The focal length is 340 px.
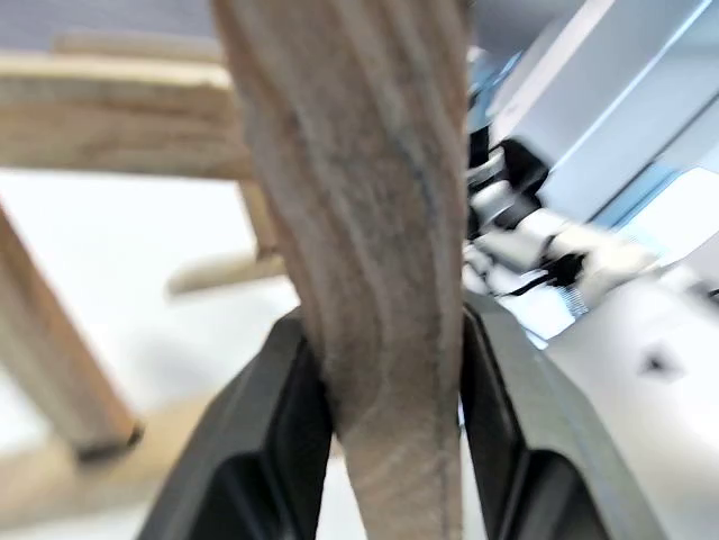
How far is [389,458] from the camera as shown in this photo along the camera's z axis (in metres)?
0.080

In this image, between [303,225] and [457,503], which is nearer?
[303,225]

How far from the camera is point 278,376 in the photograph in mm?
60

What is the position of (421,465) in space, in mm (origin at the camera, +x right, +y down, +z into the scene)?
(12, 42, 80)

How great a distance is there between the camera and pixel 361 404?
0.073 metres

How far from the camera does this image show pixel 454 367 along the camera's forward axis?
0.068 meters

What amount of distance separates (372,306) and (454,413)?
0.030 meters

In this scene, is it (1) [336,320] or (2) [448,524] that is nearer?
(1) [336,320]

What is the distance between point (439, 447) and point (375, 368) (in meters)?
0.026

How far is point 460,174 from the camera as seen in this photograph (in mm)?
57

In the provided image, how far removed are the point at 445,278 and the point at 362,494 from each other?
2.43 inches

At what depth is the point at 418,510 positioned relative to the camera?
0.287ft

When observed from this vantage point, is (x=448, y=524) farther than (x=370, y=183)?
Yes

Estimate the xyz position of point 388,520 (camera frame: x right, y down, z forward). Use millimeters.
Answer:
(5, 61, 90)

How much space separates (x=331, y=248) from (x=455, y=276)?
2.3 centimetres

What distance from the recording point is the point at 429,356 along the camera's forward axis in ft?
0.219

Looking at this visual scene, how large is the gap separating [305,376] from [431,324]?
0.026 meters

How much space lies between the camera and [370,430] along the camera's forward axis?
0.249 feet

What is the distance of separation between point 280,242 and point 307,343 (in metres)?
0.021

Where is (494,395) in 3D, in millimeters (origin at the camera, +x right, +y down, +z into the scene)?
(22, 19, 59)

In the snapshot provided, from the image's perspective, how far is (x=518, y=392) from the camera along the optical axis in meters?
0.058
